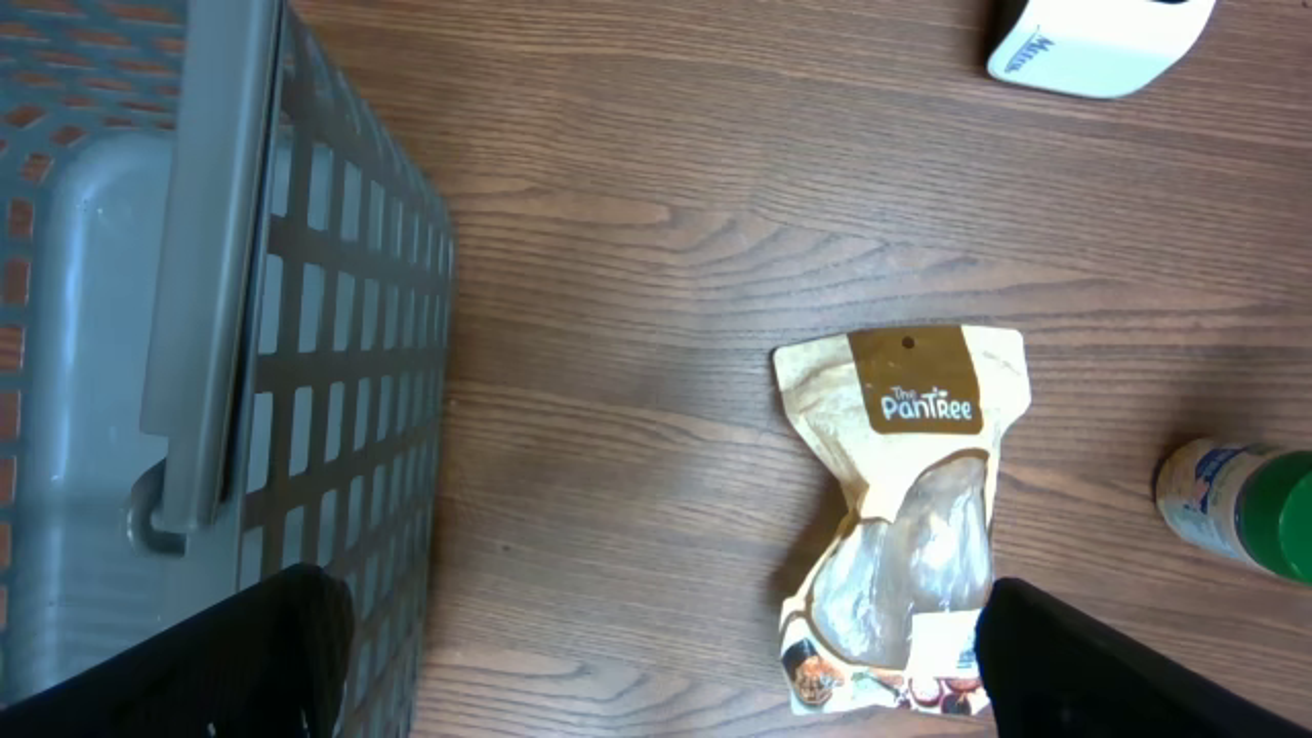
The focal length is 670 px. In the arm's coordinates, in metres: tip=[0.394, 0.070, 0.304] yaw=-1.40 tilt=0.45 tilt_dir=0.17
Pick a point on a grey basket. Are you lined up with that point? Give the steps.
Grey basket: pixel (226, 228)
Going straight down, the gripper lands at: (657, 422)
Error right in the image ≈ -0.094 m
Error up in the image ≈ 0.064 m
Image right, in the arm's axes = (cos(yaw), sin(yaw)) = (cos(-1.40), sin(-1.40)) = (0.170, -0.985)
Image up, in the arm's axes = (-sin(yaw), cos(yaw)) = (0.985, 0.170)
Move = error right · image right + error up · image up = -0.094 · (0.170, -0.985) + 0.064 · (0.985, 0.170) = (0.047, 0.103) m
Goal = tip + move = (0.394, 0.070) + (0.047, 0.103) = (0.441, 0.173) m
Length of the move = √(0.047² + 0.103²) = 0.113 m
Lined up (within 0.02 m)? 0.113 ≥ 0.02, so no
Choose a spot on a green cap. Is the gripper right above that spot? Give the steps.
Green cap: pixel (1278, 490)
Going straight down, the gripper lands at: (657, 422)
Error right in the image ≈ 0.305 m
Error up in the image ≈ -0.024 m
Image right, in the arm's axes = (cos(yaw), sin(yaw)) = (cos(-1.40), sin(-1.40)) = (0.170, -0.985)
Image up, in the arm's axes = (-sin(yaw), cos(yaw)) = (0.985, 0.170)
Move = error right · image right + error up · image up = 0.305 · (0.170, -0.985) + (-0.024) · (0.985, 0.170) = (0.028, -0.305) m
Goal = tip + move = (0.394, 0.070) + (0.028, -0.305) = (0.422, -0.235) m
Length of the move = √(0.028² + (-0.305)²) = 0.306 m
Lined up (within 0.02 m)? 0.306 ≥ 0.02, so no
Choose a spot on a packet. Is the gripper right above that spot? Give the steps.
Packet: pixel (905, 396)
Going straight down, the gripper lands at: (657, 422)
Error right in the image ≈ 0.139 m
Error up in the image ≈ 0.019 m
Image right, in the arm's axes = (cos(yaw), sin(yaw)) = (cos(-1.40), sin(-1.40)) = (0.170, -0.985)
Image up, in the arm's axes = (-sin(yaw), cos(yaw)) = (0.985, 0.170)
Move = error right · image right + error up · image up = 0.139 · (0.170, -0.985) + 0.019 · (0.985, 0.170) = (0.042, -0.134) m
Goal = tip + move = (0.394, 0.070) + (0.042, -0.134) = (0.436, -0.064) m
Length of the move = √(0.042² + (-0.134)²) = 0.140 m
Lined up (within 0.02 m)? 0.140 ≥ 0.02, so no
